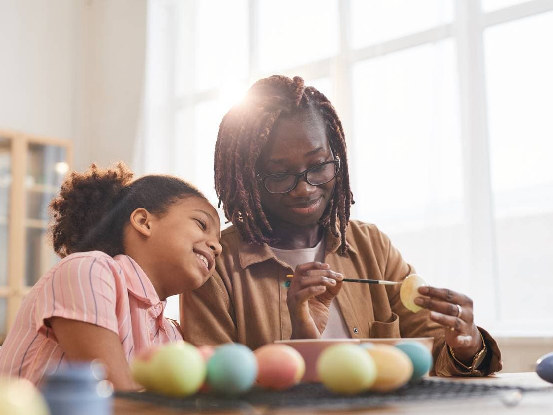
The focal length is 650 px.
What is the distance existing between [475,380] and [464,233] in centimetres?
207

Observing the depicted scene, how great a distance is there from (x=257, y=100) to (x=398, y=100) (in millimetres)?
1781

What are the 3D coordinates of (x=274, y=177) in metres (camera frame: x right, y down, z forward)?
(0.00, -0.07, 1.49)

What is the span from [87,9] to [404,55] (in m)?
3.07

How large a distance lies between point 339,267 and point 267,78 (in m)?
0.51

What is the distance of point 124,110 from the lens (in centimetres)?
493

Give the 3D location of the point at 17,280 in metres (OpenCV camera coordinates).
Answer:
(-1.68, 0.47, 4.18)

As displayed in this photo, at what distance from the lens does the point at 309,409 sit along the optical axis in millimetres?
583

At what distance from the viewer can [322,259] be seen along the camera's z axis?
1.61 m

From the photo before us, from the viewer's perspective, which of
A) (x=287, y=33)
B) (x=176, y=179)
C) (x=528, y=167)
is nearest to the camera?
(x=176, y=179)

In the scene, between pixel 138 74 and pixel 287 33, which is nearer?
pixel 287 33

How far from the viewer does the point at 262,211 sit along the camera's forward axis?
156 cm

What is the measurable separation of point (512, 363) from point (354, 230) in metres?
1.41

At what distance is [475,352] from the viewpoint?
47.7 inches

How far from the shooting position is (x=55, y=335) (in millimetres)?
1057

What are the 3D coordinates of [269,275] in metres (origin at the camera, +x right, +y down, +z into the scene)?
(-0.02, 0.16, 1.54)

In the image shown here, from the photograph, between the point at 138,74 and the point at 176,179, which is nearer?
the point at 176,179

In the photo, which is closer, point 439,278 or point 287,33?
point 439,278

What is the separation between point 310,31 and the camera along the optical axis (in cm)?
386

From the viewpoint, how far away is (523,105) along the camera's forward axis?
292 cm

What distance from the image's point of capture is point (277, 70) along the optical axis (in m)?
4.02

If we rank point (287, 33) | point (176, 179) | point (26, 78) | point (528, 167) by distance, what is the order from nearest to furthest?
point (176, 179), point (528, 167), point (287, 33), point (26, 78)

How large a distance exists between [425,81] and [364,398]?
273 centimetres
